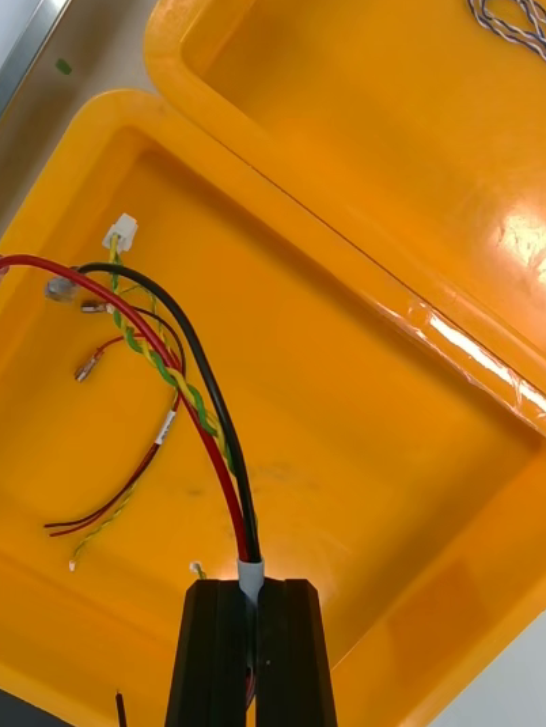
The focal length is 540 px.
depth at pixel (177, 593)	14.4 in
camera depth of pixel (41, 492)	13.1 in
distance camera to pixel (283, 59)	10.5 in
real distance pixel (243, 340) to pixel (112, 546)	6.4 in
